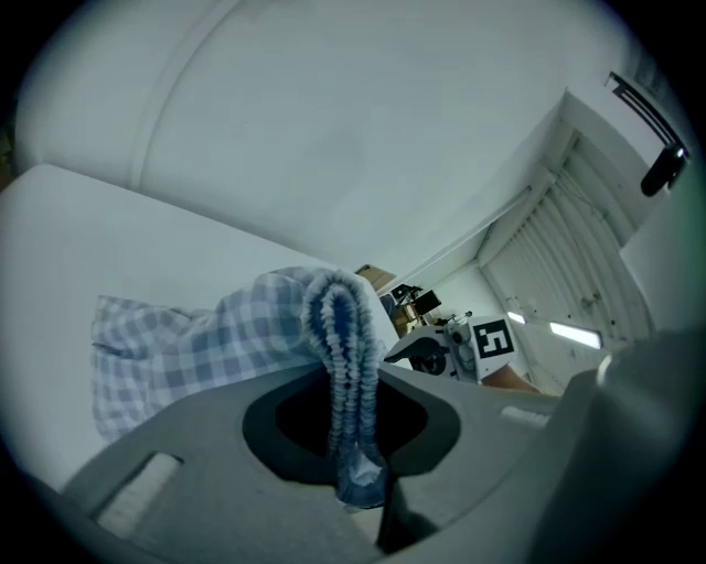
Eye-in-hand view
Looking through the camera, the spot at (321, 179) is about 41.4 cm away.
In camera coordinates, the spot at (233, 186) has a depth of 31.9 cm.
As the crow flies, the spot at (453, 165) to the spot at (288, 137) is 67.0 cm.
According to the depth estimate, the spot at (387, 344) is 58.0 cm from the camera.
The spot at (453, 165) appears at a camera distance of 56.7 cm.
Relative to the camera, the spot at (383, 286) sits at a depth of 166.7 cm.
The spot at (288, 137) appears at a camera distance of 28.9 cm.
